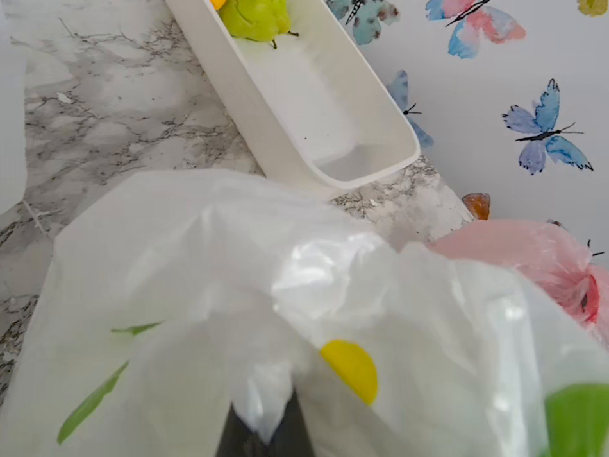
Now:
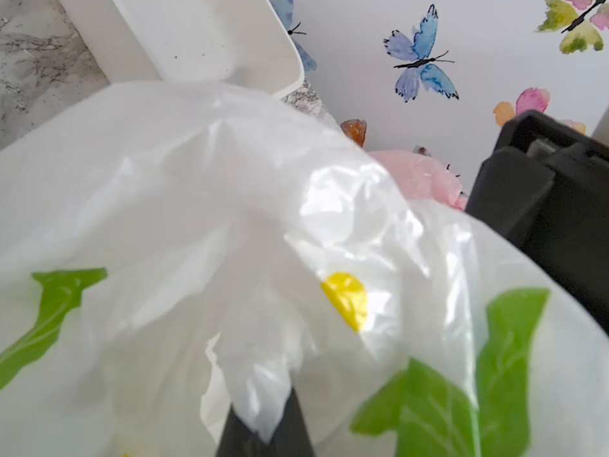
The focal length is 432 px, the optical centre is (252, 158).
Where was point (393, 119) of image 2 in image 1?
[520, 191]
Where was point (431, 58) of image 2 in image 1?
[556, 130]
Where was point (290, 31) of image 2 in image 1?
[406, 111]
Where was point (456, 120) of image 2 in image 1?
[594, 193]
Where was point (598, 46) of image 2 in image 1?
out of view
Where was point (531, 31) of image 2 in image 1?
out of view
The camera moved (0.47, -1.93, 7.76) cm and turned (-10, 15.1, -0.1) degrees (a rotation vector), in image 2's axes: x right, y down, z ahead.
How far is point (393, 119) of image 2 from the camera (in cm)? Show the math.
Match in image 1: (520, 191)
Lens distortion: small
Without the rotation = (520, 191) rotated by (10, -15.1, 0.1) degrees = (382, 116)
Parallax in x = 382 - 393 = -11 px
Pixels from centre = 382 - 252 = 130 px
Depth = (focal length * move right - pixels from centre * move ahead) / parallax = (432 * 0.47 - 130 * 7.76) / (-11) = (203.04 - 1008.8) / (-11) = -805.76 / (-11) = 73.3 cm
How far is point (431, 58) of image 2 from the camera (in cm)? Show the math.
Match in image 1: (556, 130)
Lens distortion: small
Without the rotation = (556, 130) rotated by (10, -15.1, 0.1) degrees = (415, 62)
Parallax in x = 415 - 431 = -16 px
Pixels from centre = 415 - 252 = 163 px
Depth = (focal length * move right - pixels from centre * move ahead) / parallax = (432 * 0.47 - 163 * 7.76) / (-16) = (203.04 - 1264.88) / (-16) = -1061.84 / (-16) = 66.4 cm
